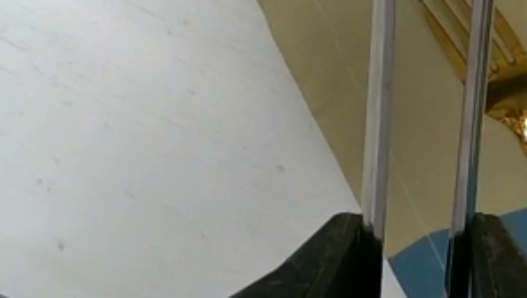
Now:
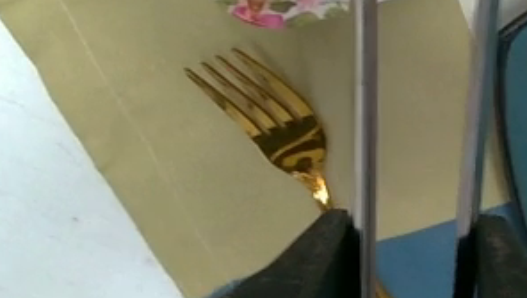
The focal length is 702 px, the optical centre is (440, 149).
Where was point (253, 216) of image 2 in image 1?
[457, 165]
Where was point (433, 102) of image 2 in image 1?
out of view
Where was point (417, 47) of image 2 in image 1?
out of view
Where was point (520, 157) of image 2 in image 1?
out of view
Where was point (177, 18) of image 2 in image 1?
out of view
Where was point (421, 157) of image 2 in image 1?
out of view
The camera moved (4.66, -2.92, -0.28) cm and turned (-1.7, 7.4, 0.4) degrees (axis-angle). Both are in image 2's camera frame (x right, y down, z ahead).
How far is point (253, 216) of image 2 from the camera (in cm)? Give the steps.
In image 1: (457, 165)
Lens distortion: small
With the camera's turn undone = (457, 165) rotated by (1.7, -7.4, -0.4) degrees = (366, 144)
Disparity in x = 366 - 253 = 113 px
Pixels from centre = 366 - 440 = -74 px
Depth = (focal length * move right - pixels from centre * move ahead) / disparity = (702 * 4.66 - (-74) * (-0.28)) / 113 = (3271.32 - 20.72) / 113 = 3250.6 / 113 = 28.8 cm
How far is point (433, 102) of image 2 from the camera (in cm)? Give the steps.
In image 1: out of view, so can't triangulate
Depth ~ 26.3 cm
